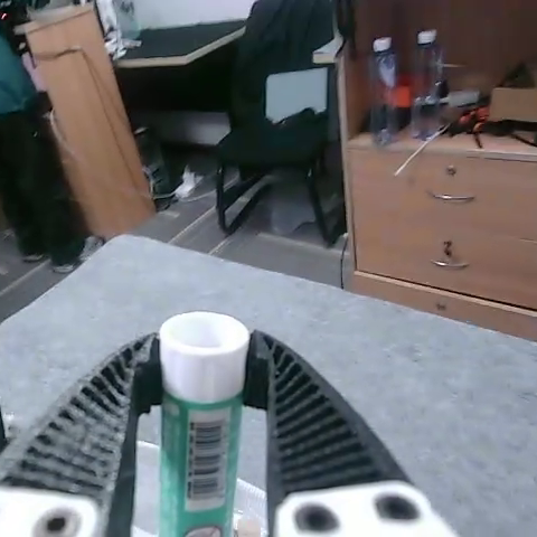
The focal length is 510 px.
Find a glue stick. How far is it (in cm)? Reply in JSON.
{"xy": [200, 467], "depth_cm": 12.5}
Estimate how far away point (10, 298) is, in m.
2.099
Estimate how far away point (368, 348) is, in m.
0.527
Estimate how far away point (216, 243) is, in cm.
209.2
